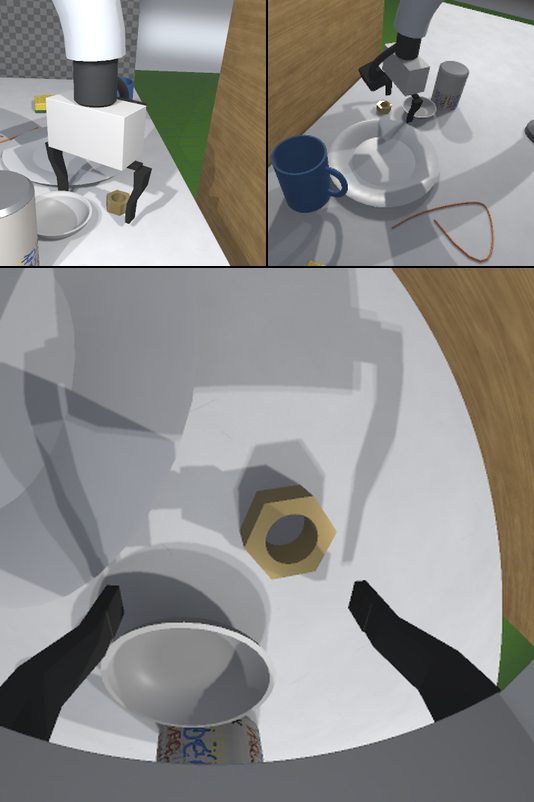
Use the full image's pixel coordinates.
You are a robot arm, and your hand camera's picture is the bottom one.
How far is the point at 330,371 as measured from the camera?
0.106 meters

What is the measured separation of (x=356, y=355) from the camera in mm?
105

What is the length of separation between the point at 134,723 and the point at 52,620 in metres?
0.106

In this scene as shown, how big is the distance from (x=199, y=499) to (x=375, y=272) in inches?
5.15

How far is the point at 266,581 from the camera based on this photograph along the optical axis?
0.456ft

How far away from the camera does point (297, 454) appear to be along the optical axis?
118 mm

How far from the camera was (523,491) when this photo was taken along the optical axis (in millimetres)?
458

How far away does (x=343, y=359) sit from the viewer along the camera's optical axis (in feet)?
0.344

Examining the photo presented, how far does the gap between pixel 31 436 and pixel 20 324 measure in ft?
0.163

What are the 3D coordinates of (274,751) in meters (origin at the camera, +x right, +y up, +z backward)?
(0.015, -0.192, -0.219)

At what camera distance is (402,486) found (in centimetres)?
13.4

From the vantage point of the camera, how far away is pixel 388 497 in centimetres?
13.4

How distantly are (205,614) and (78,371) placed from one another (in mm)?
122

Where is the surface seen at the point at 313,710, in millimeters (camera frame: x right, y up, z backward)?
(40, -132, -197)

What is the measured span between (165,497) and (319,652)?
0.125 metres

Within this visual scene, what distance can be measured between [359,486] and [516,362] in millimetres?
451

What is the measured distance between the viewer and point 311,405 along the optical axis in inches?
4.35

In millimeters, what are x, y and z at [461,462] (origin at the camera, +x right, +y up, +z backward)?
(108, 36, -136)
